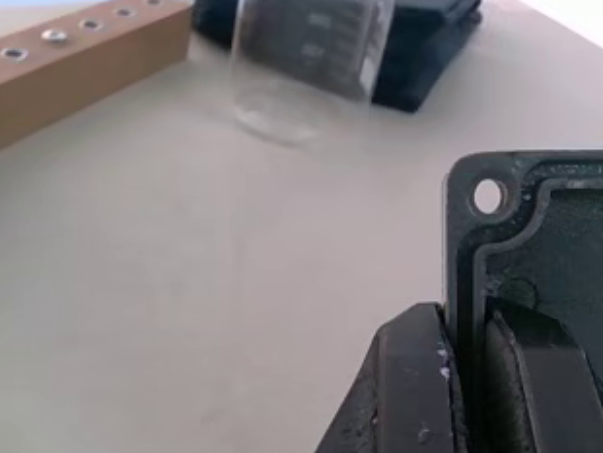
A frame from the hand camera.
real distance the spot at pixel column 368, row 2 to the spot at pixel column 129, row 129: 15.2 cm.
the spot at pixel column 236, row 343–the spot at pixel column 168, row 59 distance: 26.3 cm.
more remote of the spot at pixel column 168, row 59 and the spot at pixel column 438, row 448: The spot at pixel column 168, row 59.
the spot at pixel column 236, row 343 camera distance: 31.4 cm.
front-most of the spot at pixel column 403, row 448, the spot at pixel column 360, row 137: The spot at pixel column 403, row 448.
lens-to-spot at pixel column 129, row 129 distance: 44.5 cm.
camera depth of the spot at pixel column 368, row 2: 43.8 cm.
